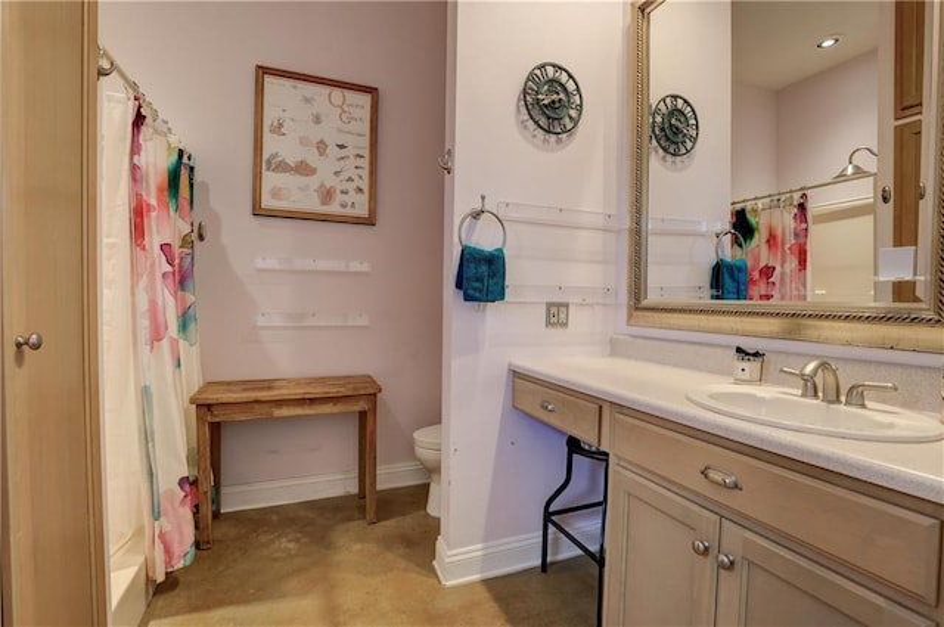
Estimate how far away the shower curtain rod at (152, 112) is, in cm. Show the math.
Endpoints: (97, 48), (173, 134)
True size ≈ 33.3 cm
Size in the image = √((173 − 97)² + (134 − 48)²) = 115 px
Focal length ≈ 460 px
Distance = focal length × true size ÷ size in the image = 460 × 33.3 ÷ 115 = 133.2 cm
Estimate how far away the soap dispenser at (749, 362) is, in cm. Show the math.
Endpoints: (741, 346), (741, 382)
True size ≈ 10.8 cm
Size in the image = 382 − 346 = 36 px
Distance = focal length × true size ÷ size in the image = 460 × 10.8 ÷ 36 = 138.0 cm
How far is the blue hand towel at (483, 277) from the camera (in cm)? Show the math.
Endpoints: (477, 246), (477, 303)
True size ≈ 20.7 cm
Size in the image = 303 − 246 = 57 px
Distance = focal length × true size ÷ size in the image = 460 × 20.7 ÷ 57 = 167.1 cm
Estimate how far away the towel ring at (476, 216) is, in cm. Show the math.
Endpoints: (481, 194), (503, 248)
True size ≈ 22.4 cm
Size in the image = √((503 − 481)² + (248 − 194)²) = 58 px
Distance = focal length × true size ÷ size in the image = 460 × 22.4 ÷ 58 = 177.7 cm
